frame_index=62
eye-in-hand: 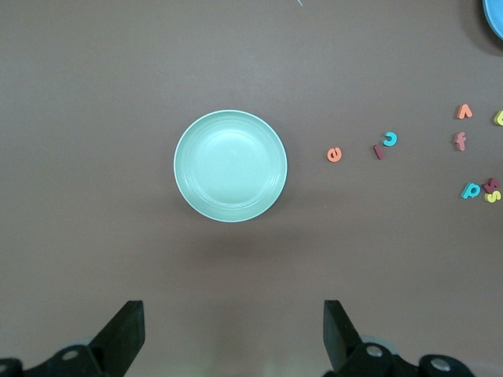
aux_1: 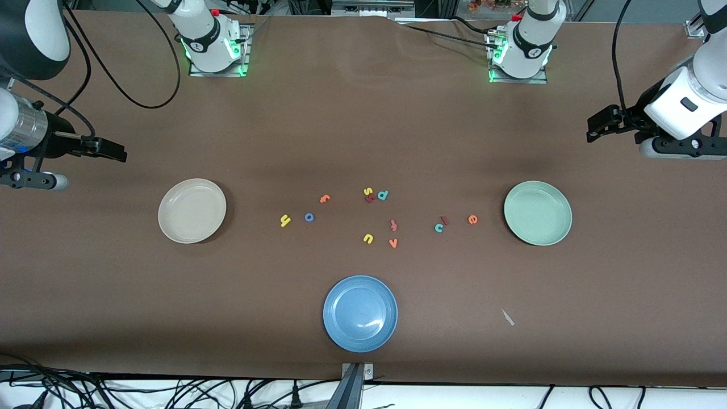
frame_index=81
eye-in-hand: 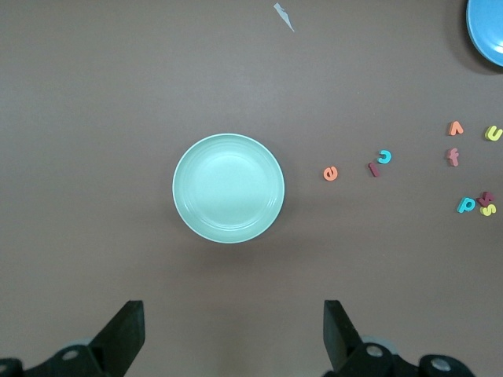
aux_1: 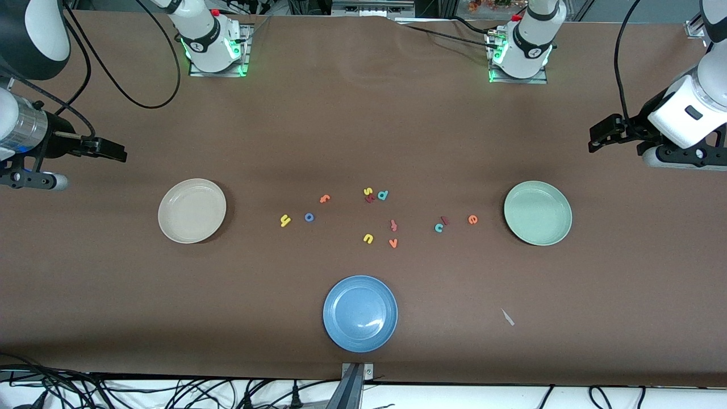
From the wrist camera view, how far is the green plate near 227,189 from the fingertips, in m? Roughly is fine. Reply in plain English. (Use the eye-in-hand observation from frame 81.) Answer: I estimate 0.40 metres.
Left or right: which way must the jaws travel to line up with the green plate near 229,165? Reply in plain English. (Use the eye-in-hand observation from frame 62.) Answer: Confirmed: left.
